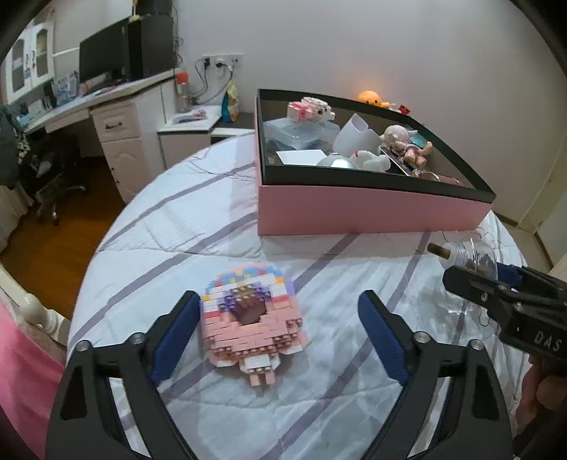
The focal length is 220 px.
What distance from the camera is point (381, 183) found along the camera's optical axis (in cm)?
13.6

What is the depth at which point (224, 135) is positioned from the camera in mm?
959

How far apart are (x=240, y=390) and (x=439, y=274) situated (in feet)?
0.576

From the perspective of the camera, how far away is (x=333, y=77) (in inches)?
39.03

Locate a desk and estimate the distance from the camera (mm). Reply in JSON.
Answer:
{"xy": [117, 117], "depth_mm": 685}

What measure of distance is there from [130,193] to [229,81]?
857 mm

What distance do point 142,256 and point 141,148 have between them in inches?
38.84

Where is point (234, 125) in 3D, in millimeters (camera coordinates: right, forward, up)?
(-231, 1034, 566)

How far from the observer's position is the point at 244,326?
0.320 ft

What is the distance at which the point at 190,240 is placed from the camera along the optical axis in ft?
0.491

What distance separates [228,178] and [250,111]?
121.0 cm

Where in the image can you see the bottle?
(468, 255)

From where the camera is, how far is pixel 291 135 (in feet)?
0.695

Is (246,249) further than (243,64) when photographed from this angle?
No

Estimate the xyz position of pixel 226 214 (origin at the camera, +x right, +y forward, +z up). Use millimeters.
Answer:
(-41, 170, 14)

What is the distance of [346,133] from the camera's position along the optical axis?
0.689 feet

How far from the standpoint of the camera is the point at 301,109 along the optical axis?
0.217 meters

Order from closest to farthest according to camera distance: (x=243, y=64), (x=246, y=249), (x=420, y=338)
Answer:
(x=420, y=338)
(x=246, y=249)
(x=243, y=64)
